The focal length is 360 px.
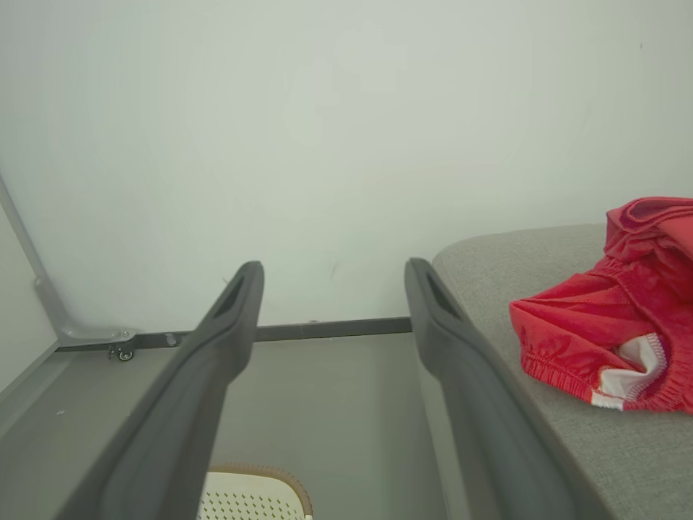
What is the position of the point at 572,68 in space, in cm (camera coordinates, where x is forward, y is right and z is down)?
(67.1, 40.9, -34.6)

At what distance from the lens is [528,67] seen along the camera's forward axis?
0.670 meters

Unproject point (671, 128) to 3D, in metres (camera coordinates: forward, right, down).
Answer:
(0.718, 0.625, -0.252)

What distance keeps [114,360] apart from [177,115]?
67.4 centimetres

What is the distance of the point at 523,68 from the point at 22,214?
3.773 ft

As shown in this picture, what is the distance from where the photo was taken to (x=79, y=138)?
71.9cm

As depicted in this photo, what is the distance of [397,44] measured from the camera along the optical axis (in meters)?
0.652

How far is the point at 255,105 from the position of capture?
27.46 inches

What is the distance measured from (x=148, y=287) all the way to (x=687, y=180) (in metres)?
1.238

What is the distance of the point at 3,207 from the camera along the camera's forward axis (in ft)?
2.511

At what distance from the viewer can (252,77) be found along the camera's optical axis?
674mm

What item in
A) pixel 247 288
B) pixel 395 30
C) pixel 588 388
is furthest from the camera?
pixel 395 30

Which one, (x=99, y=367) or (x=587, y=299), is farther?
(x=99, y=367)

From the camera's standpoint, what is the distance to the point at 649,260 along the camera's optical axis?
302 millimetres

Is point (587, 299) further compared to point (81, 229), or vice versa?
point (81, 229)

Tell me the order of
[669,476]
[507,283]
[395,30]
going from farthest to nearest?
[395,30]
[507,283]
[669,476]

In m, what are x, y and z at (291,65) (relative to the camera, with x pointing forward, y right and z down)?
(0.665, -0.105, -0.368)

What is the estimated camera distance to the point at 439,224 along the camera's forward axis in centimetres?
81.1

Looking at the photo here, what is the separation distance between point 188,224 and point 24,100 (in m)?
0.428

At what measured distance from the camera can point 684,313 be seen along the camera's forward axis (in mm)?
284

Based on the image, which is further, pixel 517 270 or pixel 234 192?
pixel 234 192

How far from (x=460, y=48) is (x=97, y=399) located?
108.5 centimetres

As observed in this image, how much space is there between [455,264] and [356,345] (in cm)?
44.9
